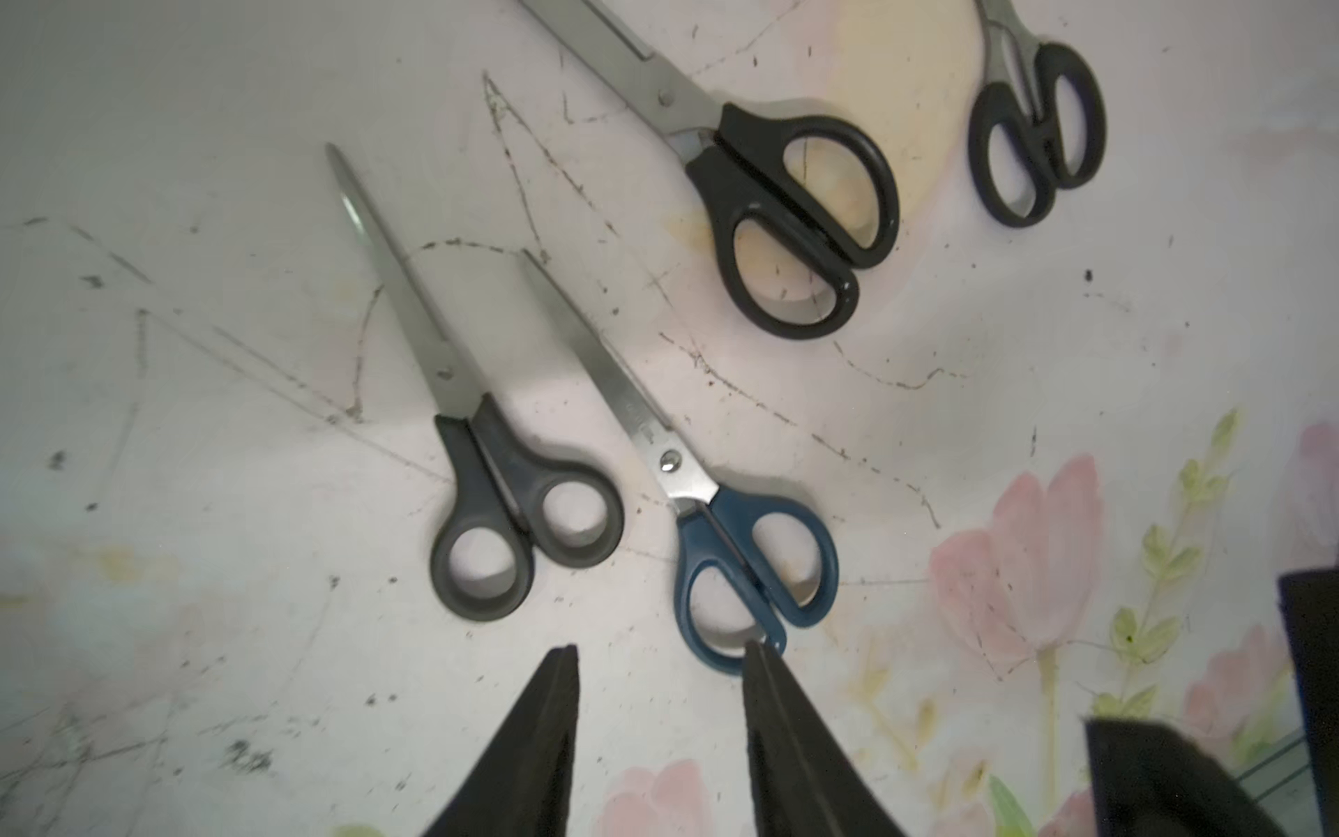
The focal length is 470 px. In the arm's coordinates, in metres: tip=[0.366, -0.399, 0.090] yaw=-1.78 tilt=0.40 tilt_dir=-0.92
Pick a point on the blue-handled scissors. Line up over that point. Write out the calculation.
Blue-handled scissors: pixel (718, 513)
Going straight down, the gripper lands at: (608, 534)
Gap right in the image ~ 0.039 m
Gap up in the image ~ 0.003 m
Image right, in the arm's axes = (cos(yaw), sin(yaw)) = (cos(-1.78), sin(-1.78)) = (-0.208, -0.978)
Image up, in the arm's axes = (-sin(yaw), cos(yaw)) = (0.978, -0.208)
Move = gap right * image right + gap up * image up = 0.039 * (-0.208, -0.978) + 0.003 * (0.978, -0.208) = (-0.005, -0.039) m
New position = tip + move = (0.366, -0.399) + (-0.005, -0.039) = (0.361, -0.438) m
Length of the move = sqrt((-0.005)**2 + (-0.039)**2) = 0.039 m
Lined up before the move (within 0.02 m)? 0.039 >= 0.02, so no
